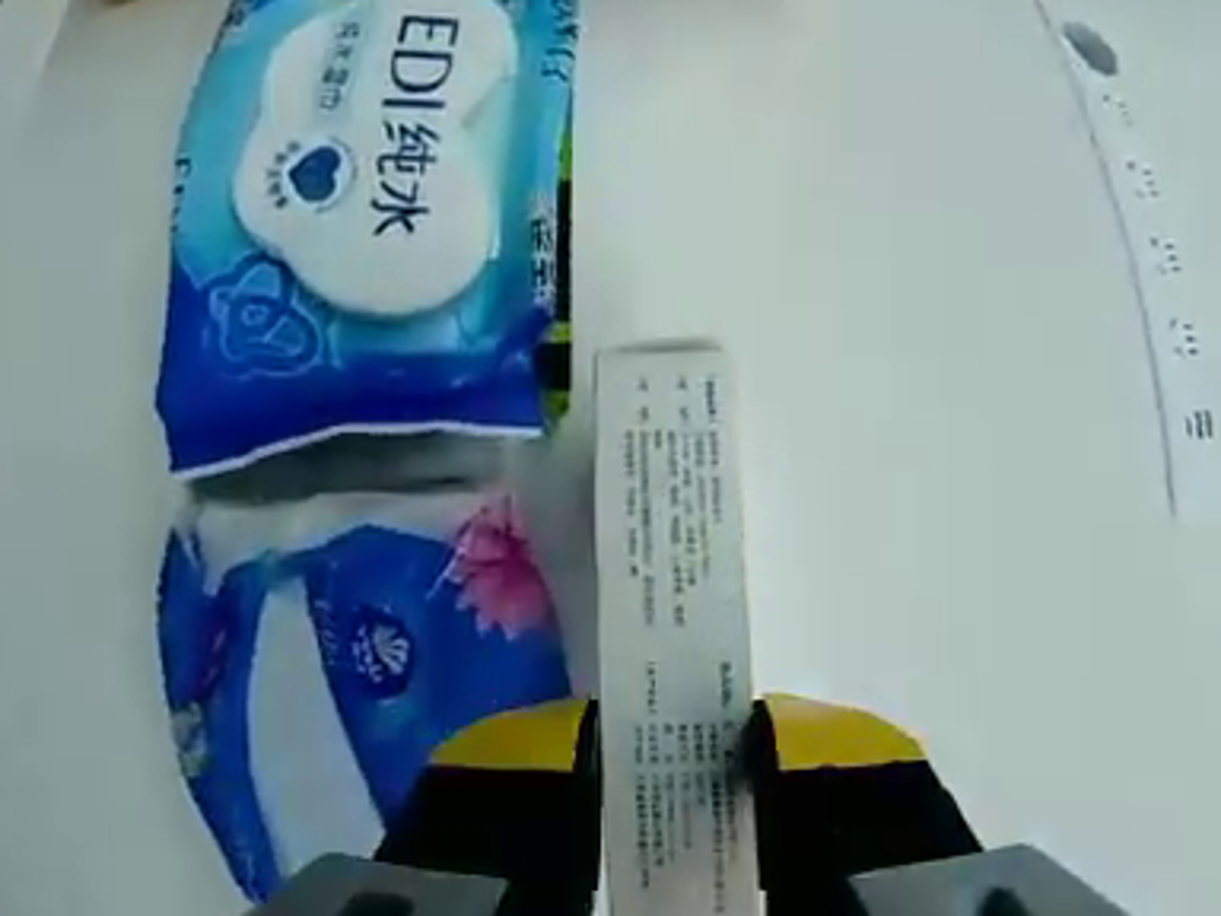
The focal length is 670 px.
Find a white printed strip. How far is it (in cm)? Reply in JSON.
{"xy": [669, 523], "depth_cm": 12.2}
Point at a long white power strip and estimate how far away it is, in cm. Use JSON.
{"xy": [1171, 284], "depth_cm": 26.1}
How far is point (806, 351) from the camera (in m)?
0.21
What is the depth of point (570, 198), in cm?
20.1
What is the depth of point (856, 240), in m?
0.22
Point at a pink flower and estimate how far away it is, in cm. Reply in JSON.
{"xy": [494, 564], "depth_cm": 14.0}
